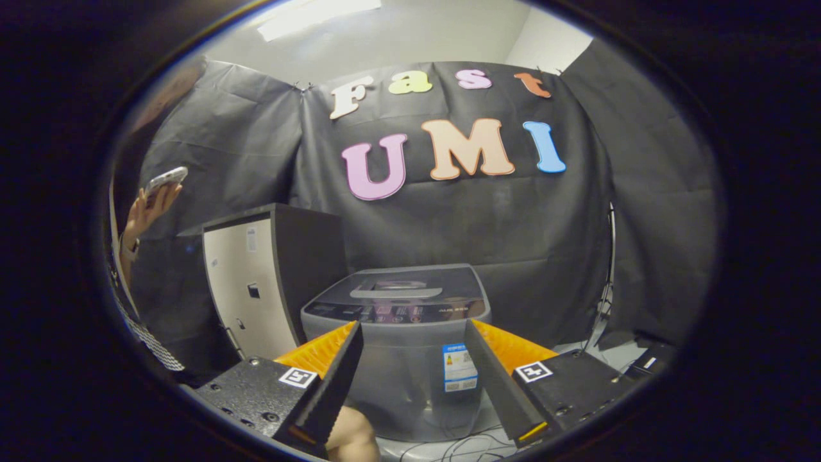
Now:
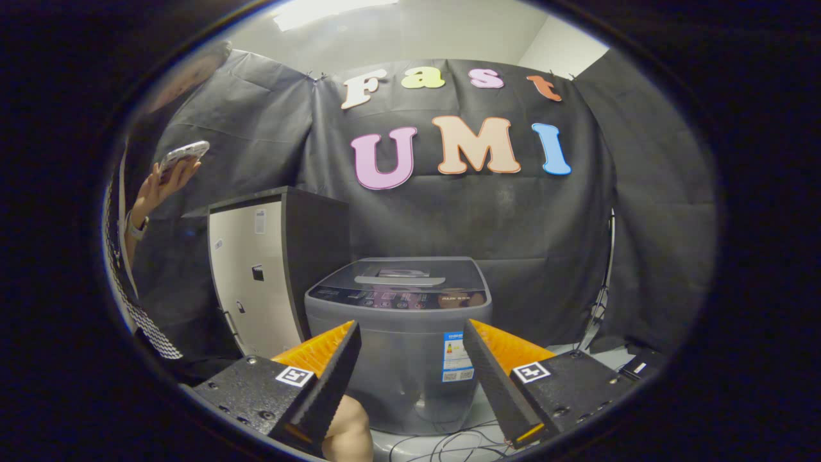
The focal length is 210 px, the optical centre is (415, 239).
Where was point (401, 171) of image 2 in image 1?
[393, 179]
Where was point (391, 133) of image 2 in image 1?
[381, 141]
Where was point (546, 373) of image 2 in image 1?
on the gripper
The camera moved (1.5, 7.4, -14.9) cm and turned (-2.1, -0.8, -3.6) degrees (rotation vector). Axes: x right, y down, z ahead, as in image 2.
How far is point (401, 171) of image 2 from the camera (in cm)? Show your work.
Match in image 1: (393, 179)
Lens distortion: too large to triangulate
Estimated depth ≈ 80.2 cm
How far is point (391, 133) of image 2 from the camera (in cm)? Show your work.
Match in image 1: (381, 141)
Lens distortion: too large to triangulate
Estimated depth ≈ 79.0 cm
